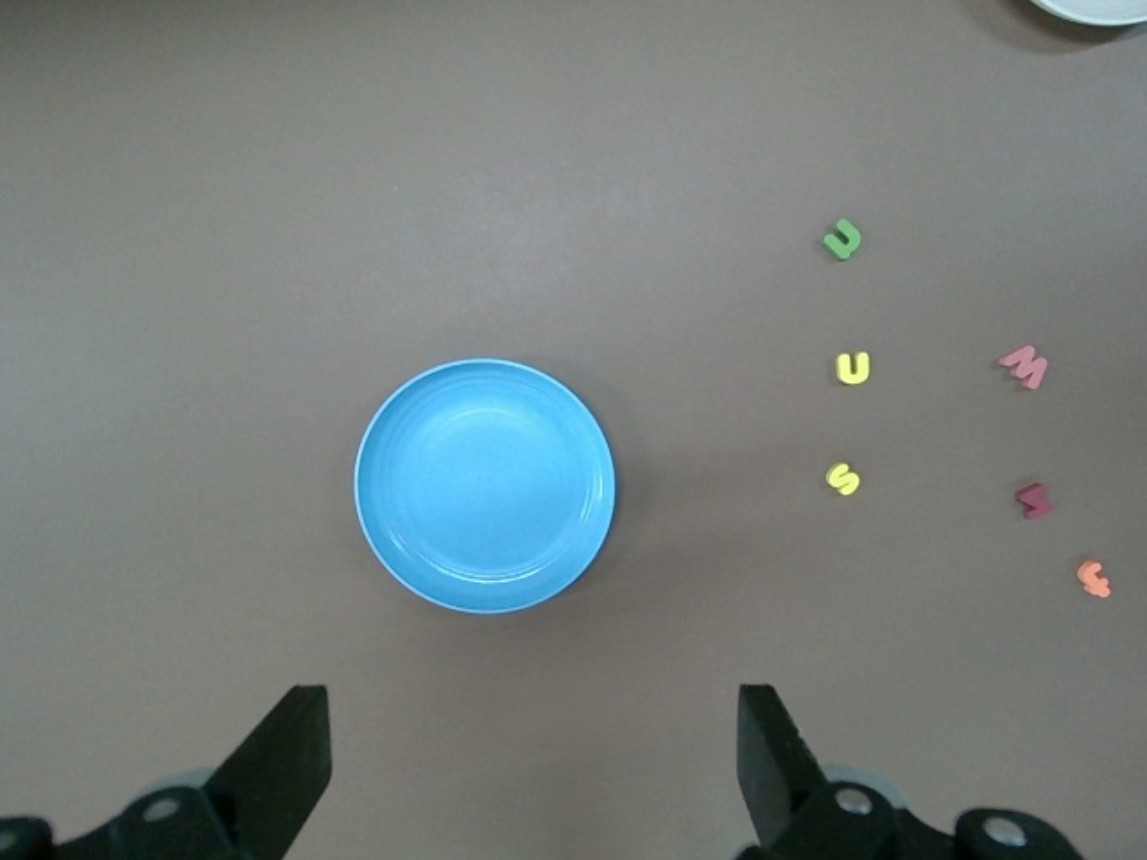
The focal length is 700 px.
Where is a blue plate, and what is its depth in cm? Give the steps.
Pixel: (486, 486)
Edges: (353, 486), (615, 486)
Size in pixels = 615 − 353 = 262 px
True size ≈ 19.9 cm
Distance from the camera = focal length × true size ÷ size in pixels = 700 × 19.9 ÷ 262 = 53.2 cm
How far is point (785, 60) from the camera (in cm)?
51.1
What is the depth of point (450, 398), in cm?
53.2
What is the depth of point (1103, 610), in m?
0.58
